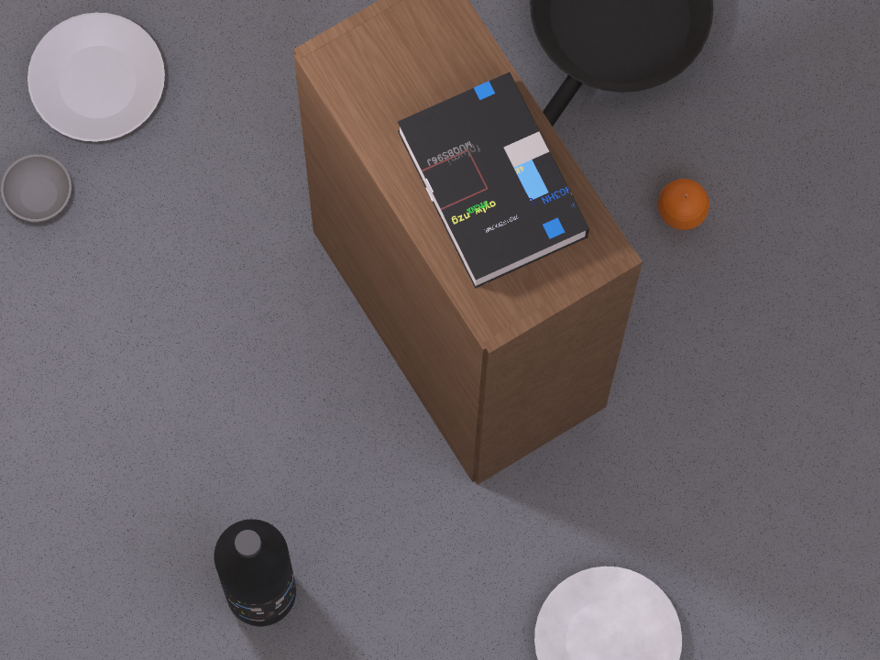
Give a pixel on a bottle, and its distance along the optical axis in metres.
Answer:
(256, 572), 3.520 metres

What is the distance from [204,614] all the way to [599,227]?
0.85m

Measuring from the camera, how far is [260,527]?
11.621 feet

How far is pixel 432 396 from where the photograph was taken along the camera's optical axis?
373.3 centimetres

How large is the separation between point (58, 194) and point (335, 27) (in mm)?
742

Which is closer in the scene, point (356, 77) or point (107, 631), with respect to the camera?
point (356, 77)

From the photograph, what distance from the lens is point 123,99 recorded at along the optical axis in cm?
394.9

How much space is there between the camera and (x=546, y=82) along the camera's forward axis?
13.005 feet

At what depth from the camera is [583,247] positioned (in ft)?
10.60

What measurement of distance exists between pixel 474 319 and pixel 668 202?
720mm

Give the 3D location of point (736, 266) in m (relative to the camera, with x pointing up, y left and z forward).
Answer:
(0.082, -0.383, 3.899)

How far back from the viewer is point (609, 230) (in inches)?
127.40

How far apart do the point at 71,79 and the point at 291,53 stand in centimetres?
29.1

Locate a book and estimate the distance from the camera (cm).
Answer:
(492, 180), 321.6 cm

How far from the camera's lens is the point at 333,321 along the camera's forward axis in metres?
3.88

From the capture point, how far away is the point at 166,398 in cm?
384.7

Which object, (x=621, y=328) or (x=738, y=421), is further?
(x=738, y=421)

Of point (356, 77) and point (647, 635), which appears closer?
point (356, 77)

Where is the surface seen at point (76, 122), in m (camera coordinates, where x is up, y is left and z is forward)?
(0.270, 0.473, 3.934)
